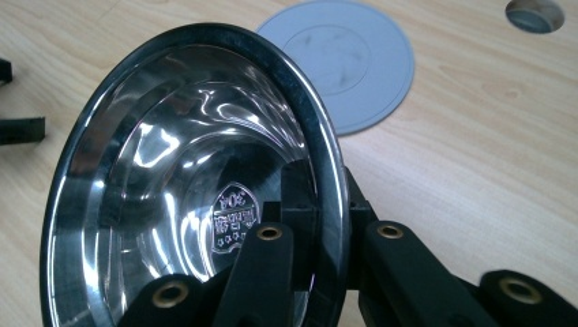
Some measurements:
**Question:** Need depth of pixel <477, 277> from the camera. Give it in mm. No need to be exact.
**Answer:** About 200 millimeters

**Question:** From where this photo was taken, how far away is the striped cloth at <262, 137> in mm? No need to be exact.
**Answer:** No striped cloth in this image

**Question:** Point to a bowl, then give the depth in mm.
**Answer:** <169, 190>, 169 millimeters

**Question:** Find a grey disc and give the pixel.
**Answer:** <348, 61>

